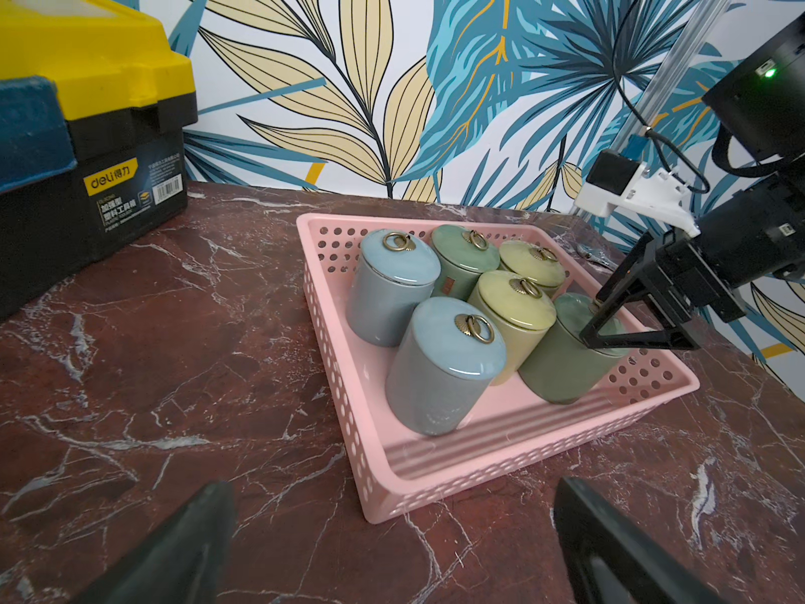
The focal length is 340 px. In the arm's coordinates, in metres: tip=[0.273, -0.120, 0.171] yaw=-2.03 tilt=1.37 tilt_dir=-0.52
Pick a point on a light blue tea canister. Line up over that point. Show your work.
Light blue tea canister: pixel (449, 359)
Spot straight below the gripper: below the image
Gap right in the image ≈ 0.064 m
Gap up in the image ≈ 0.122 m
Image right, in the arm's axes = (cos(yaw), sin(yaw)) = (cos(-2.03), sin(-2.03)) = (-0.443, -0.896)
Image up, in the arm's axes = (-sin(yaw), cos(yaw)) = (0.896, -0.443)
Move = gap right × image right + gap up × image up = 0.064 × (-0.443, -0.896) + 0.122 × (0.896, -0.443) = (0.081, -0.111) m
Target = tip + move = (0.273, -0.120) + (0.081, -0.111) = (0.354, -0.231) m
Distance to move = √(0.081² + (-0.111)²) = 0.137 m
Lined up to begin with (within 0.02 m)? 0.137 ≥ 0.02, so no
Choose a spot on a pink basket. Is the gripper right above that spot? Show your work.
Pink basket: pixel (415, 464)
Spot straight below the gripper: below the image
Gap right in the image ≈ 0.068 m
Gap up in the image ≈ 0.093 m
Image right, in the arm's axes = (cos(yaw), sin(yaw)) = (cos(-2.03), sin(-2.03)) = (-0.443, -0.896)
Image up, in the arm's axes = (-sin(yaw), cos(yaw)) = (0.896, -0.443)
Move = gap right × image right + gap up × image up = 0.068 × (-0.443, -0.896) + 0.093 × (0.896, -0.443) = (0.053, -0.102) m
Target = tip + move = (0.273, -0.120) + (0.053, -0.102) = (0.326, -0.222) m
Distance to move = √(0.053² + (-0.102)²) = 0.115 m
Lined up (within 0.02 m)? 0.115 ≥ 0.02, so no
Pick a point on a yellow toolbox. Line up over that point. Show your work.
Yellow toolbox: pixel (53, 105)
Spot straight below the gripper: below the image
Gap right in the image ≈ -0.235 m
Gap up in the image ≈ 0.213 m
Image right, in the arm's axes = (cos(yaw), sin(yaw)) = (cos(-2.03), sin(-2.03)) = (-0.443, -0.896)
Image up, in the arm's axes = (-sin(yaw), cos(yaw)) = (0.896, -0.443)
Move = gap right × image right + gap up × image up = -0.235 × (-0.443, -0.896) + 0.213 × (0.896, -0.443) = (0.295, 0.116) m
Target = tip + move = (0.273, -0.120) + (0.295, 0.116) = (0.568, -0.004) m
Distance to move = √(0.295² + 0.116²) = 0.317 m
Lined up to begin with (within 0.02 m)? 0.317 ≥ 0.02, so no
